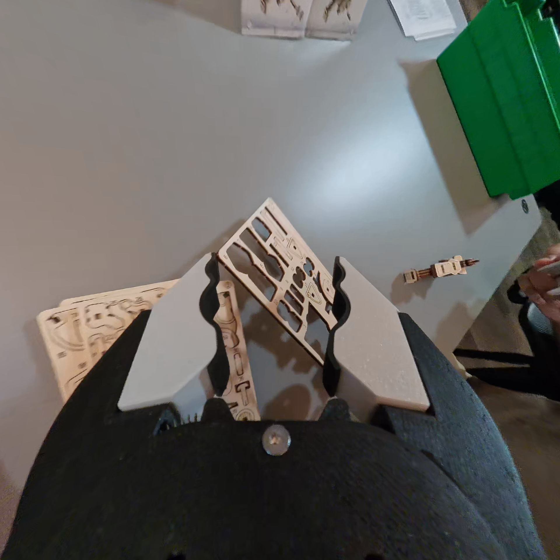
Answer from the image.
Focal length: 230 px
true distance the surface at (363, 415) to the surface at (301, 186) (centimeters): 21
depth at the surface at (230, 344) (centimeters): 17
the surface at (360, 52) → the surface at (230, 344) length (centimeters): 40
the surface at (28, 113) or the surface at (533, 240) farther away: surface at (533, 240)
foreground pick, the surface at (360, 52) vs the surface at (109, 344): surface at (109, 344)
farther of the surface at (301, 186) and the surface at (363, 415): surface at (301, 186)
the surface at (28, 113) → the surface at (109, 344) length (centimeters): 15
